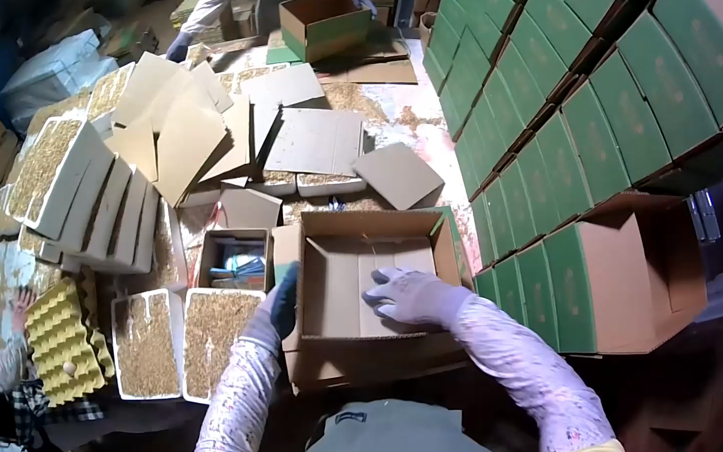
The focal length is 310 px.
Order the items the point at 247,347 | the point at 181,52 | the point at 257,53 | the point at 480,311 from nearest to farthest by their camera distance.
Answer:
the point at 480,311 < the point at 247,347 < the point at 181,52 < the point at 257,53

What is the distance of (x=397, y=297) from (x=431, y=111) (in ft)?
2.542

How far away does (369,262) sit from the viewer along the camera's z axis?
57.6cm

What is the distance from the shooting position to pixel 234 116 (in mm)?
754

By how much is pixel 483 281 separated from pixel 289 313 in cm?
44.0

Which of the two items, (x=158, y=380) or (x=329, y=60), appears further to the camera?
(x=329, y=60)

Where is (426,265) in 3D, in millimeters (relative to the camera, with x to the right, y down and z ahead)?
(121, 74, 569)

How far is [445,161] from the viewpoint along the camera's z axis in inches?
36.47

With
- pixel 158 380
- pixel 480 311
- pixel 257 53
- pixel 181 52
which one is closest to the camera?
pixel 480 311

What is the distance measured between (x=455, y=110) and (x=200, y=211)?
837 mm

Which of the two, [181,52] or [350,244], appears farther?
[181,52]

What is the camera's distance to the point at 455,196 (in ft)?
2.922

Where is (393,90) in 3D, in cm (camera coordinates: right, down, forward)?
(11.2, -48.2, 102.3)

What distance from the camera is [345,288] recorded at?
1.771ft

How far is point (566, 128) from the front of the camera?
43.8 cm

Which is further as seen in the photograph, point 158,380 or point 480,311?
point 158,380

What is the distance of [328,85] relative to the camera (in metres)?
1.002

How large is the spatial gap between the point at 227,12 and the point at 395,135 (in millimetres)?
1647

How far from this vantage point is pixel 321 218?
0.521 m

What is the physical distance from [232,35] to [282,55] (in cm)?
116.4

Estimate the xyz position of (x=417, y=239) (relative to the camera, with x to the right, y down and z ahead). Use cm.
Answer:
(10.8, 2.6, 59.4)

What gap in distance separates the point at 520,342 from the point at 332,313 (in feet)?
1.007

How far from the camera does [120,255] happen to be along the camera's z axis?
0.542 meters
